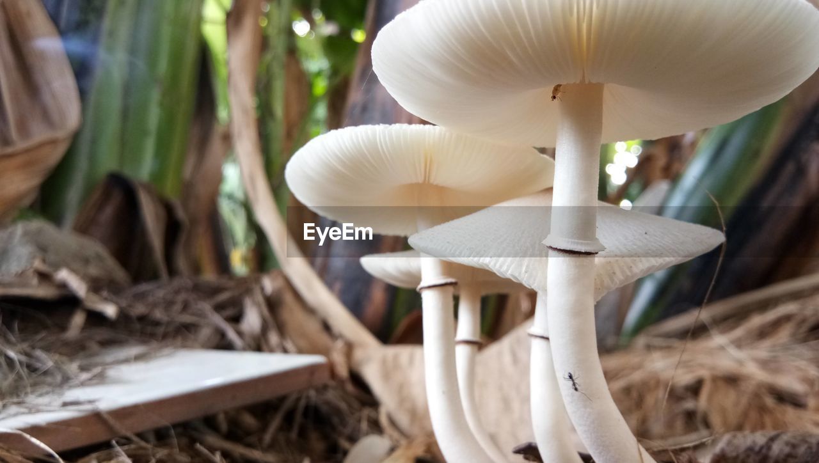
What's the real length of the mushroom cap near (530,227), longest dimension?
=> approx. 6.4 cm
How far does the mushroom cap near (530,227) lie from the point of view of this shot?
=> approx. 14.2 cm
